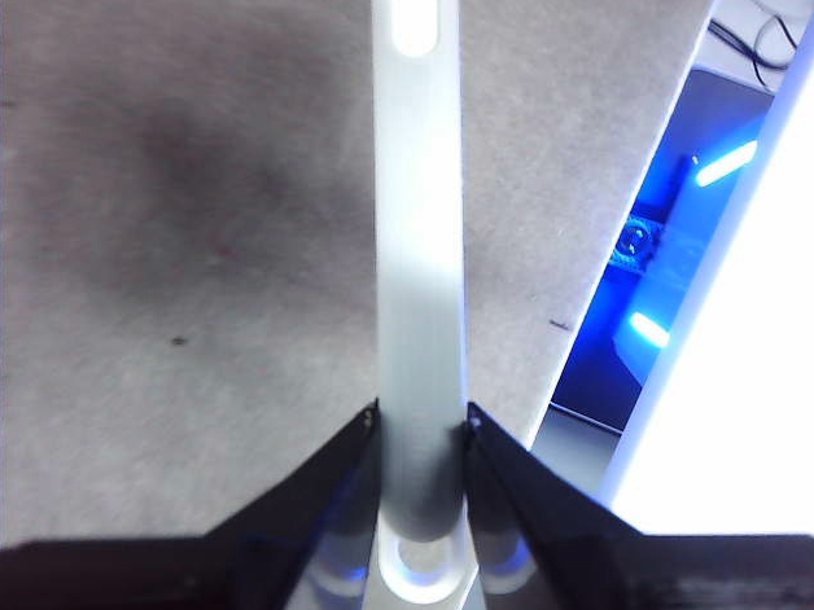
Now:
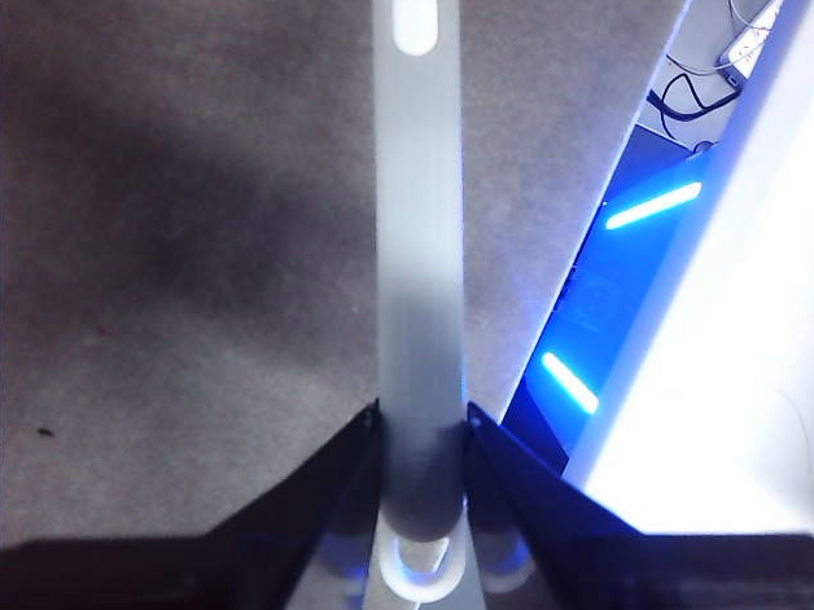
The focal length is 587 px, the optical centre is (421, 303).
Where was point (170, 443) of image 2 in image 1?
[281, 349]
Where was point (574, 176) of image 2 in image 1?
[644, 83]
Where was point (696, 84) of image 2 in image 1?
[792, 30]
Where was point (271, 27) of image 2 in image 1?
out of view
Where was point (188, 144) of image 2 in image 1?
[286, 82]
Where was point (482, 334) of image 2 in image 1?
[558, 242]
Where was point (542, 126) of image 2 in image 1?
[610, 36]
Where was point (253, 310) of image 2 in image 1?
[347, 228]
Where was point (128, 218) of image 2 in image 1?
[239, 152]
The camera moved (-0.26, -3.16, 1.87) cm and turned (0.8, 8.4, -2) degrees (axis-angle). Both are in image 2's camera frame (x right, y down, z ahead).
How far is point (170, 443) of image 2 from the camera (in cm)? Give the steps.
Match in image 1: (281, 349)
Lens distortion: small
With the camera's turn undone = (281, 349) rotated by (-0.8, -8.4, 2) degrees = (184, 353)
Parallax in y = 353 - 443 = -90 px
Pixels from centre = 353 - 303 = 50 px
Depth = (focal length * move down - pixels from centre * move ahead) / parallax = (587 * (-3.16) - 50 * 1.87) / (-90) = (-1854.92 - 93.5) / (-90) = -1948.42 / (-90) = 21.6 cm
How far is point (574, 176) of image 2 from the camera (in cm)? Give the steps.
Match in image 1: (644, 83)
Lens distortion: small
With the camera's turn undone = (644, 83) rotated by (-0.8, -8.4, 2) degrees = (556, 108)
Parallax in y = 108 - 176 = -68 px
Pixels from centre = 108 - 303 = -195 px
Depth = (focal length * move down - pixels from centre * move ahead) / parallax = (587 * (-3.16) - (-195) * 1.87) / (-68) = (-1854.92 - (-364.65)) / (-68) = -1490.27 / (-68) = 21.9 cm
